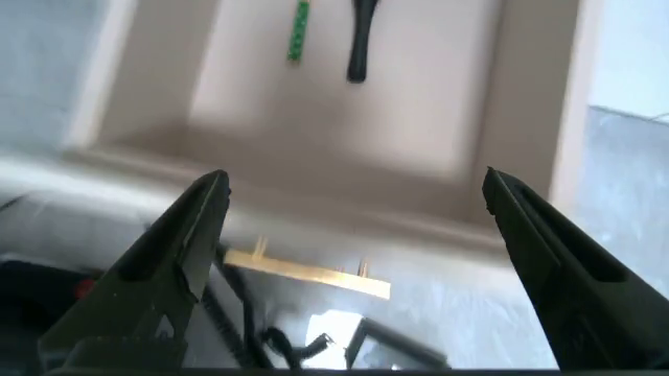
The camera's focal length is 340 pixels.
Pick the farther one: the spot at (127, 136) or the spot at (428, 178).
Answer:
It's the spot at (428, 178).
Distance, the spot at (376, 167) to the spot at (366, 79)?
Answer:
They're about 4.2 inches apart.
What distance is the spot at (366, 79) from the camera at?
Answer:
Roughly 15.9 inches from the viewpoint.
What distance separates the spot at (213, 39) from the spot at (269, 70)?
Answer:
Approximately 2.9 inches.
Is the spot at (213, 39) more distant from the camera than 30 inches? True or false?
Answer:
false
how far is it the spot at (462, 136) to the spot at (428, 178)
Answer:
About 2.6 inches.
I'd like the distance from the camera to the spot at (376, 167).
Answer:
It's about 15.8 inches away.
